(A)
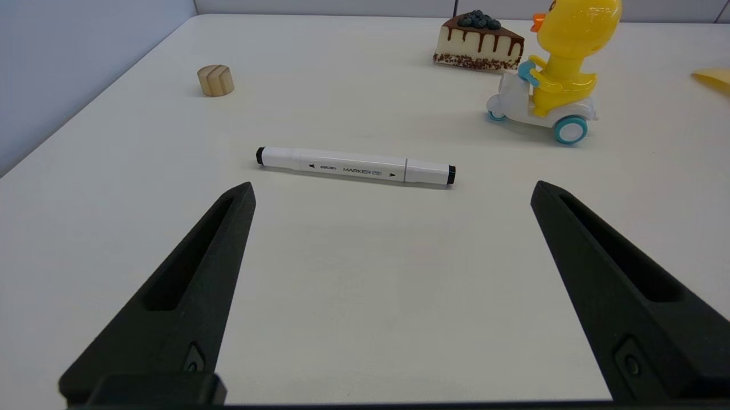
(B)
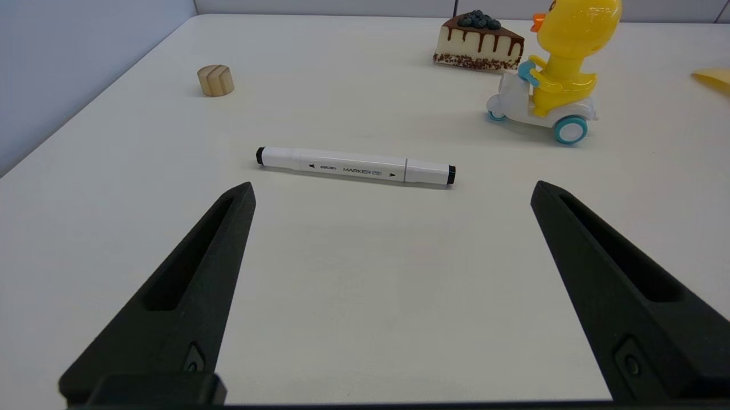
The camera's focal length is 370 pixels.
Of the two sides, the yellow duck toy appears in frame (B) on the right.
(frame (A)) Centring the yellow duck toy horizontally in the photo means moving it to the left.
